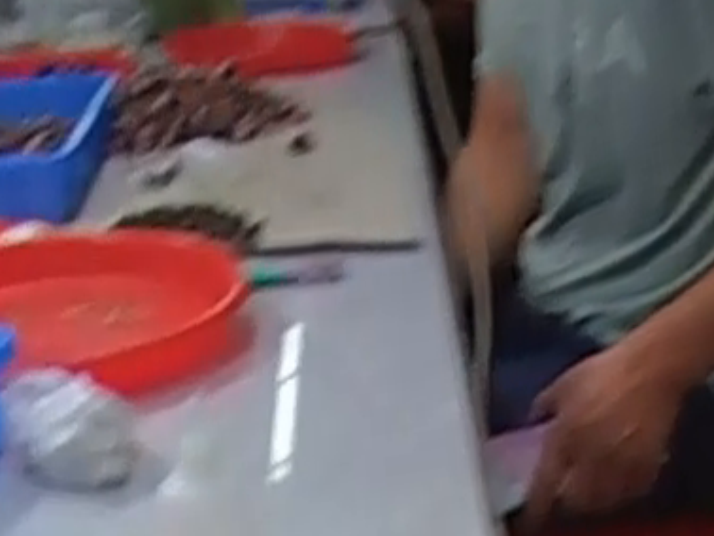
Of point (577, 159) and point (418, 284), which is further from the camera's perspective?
point (577, 159)

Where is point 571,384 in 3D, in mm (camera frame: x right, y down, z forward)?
(169, 92, 1105)

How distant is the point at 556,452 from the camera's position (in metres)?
1.075

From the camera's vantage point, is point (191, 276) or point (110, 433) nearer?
point (110, 433)

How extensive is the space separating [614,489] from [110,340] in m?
0.433

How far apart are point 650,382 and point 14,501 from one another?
58.4 cm

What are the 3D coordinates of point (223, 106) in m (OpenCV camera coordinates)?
(-0.142, -0.172, 1.475)

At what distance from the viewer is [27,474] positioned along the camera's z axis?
0.661 m

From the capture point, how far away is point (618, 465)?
1109mm

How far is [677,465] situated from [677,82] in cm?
30.7

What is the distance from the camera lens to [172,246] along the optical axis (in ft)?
3.150

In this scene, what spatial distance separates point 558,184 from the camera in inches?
49.44

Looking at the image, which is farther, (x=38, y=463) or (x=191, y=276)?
(x=191, y=276)

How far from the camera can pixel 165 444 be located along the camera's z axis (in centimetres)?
71.9

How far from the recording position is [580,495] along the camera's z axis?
1102mm

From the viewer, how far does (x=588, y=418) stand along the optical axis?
1.080 m

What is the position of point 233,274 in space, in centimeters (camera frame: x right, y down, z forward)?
(-9.1, 0.5, 101.0)

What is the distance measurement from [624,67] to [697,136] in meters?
0.079

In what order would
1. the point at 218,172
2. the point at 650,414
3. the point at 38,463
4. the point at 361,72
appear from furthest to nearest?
the point at 361,72
the point at 218,172
the point at 650,414
the point at 38,463

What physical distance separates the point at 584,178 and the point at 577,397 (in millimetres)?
217

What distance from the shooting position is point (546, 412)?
1139mm

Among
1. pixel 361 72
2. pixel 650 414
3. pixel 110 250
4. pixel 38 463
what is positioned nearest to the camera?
pixel 38 463

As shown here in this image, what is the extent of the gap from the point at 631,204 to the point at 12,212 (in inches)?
21.08
